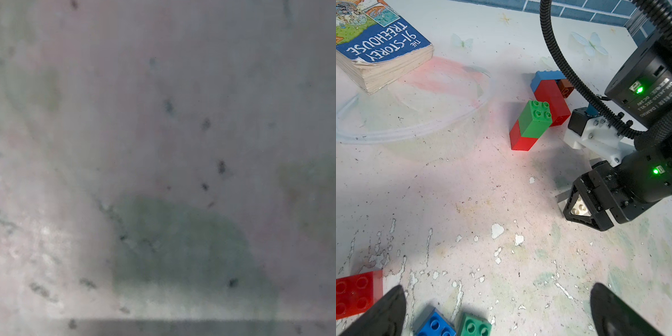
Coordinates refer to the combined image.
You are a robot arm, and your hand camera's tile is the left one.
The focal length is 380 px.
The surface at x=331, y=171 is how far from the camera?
68 millimetres
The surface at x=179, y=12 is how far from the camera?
63 millimetres
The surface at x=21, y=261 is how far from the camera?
80 millimetres
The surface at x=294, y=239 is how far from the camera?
73 millimetres
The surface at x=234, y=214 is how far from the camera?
73 millimetres
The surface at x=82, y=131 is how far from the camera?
70 millimetres
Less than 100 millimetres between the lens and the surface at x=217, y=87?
yes
